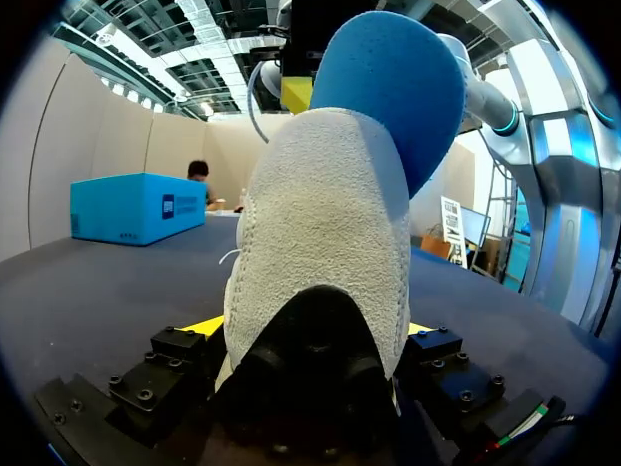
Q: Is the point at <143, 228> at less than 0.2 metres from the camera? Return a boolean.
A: False
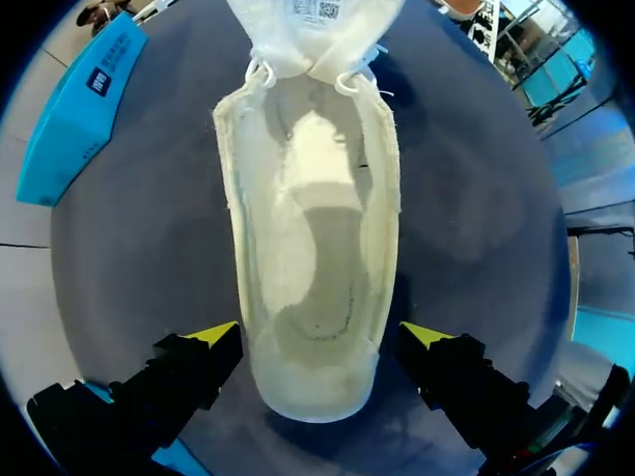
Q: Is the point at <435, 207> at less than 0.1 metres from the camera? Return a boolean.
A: False
